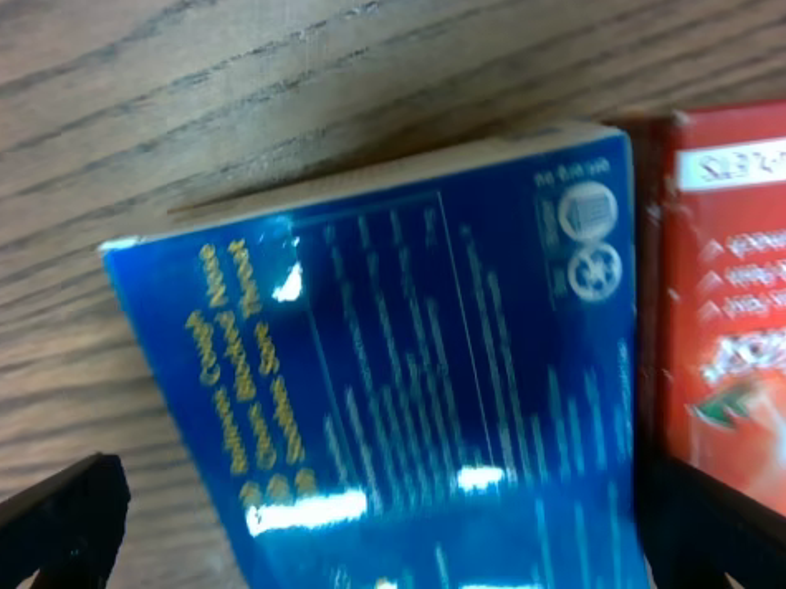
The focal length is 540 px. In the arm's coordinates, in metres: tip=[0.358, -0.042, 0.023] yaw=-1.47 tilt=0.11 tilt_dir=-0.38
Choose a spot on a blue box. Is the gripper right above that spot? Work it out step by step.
Blue box: at (384, 323)
Spot straight below the gripper: (373, 486)
Gap right in the picture ≈ 0.001 m
Gap up in the picture ≈ 0.032 m
Picture right, in the arm's axes = (cos(yaw), sin(yaw)) = (cos(-1.47), sin(-1.47)) = (0.101, -0.995)
Picture up, in the arm's axes = (-sin(yaw), cos(yaw)) = (0.995, 0.101)
Move = gap right · picture right + gap up · picture up = 0.001 · (0.101, -0.995) + 0.032 · (0.995, 0.101) = (0.032, 0.002) m
New position = tip + move = (0.358, -0.042) + (0.032, 0.002) = (0.390, -0.040) m
Distance to move = √(0.032² + 0.002²) = 0.032 m
Lined up (within 0.02 m)? 0.032 ≥ 0.02, so no
